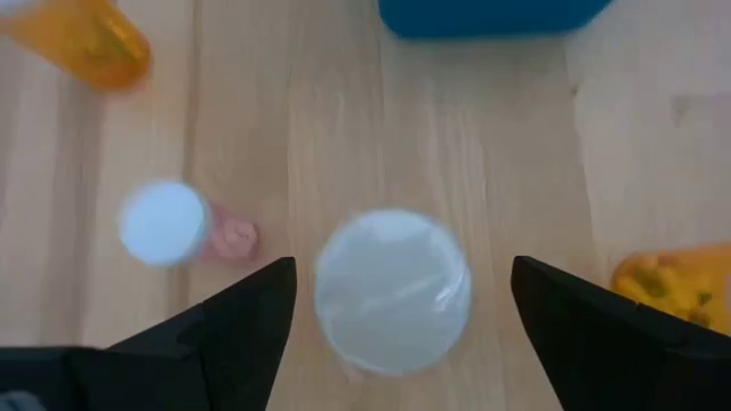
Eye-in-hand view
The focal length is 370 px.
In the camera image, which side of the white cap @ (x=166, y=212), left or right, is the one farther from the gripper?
left

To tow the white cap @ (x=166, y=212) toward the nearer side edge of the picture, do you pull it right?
no

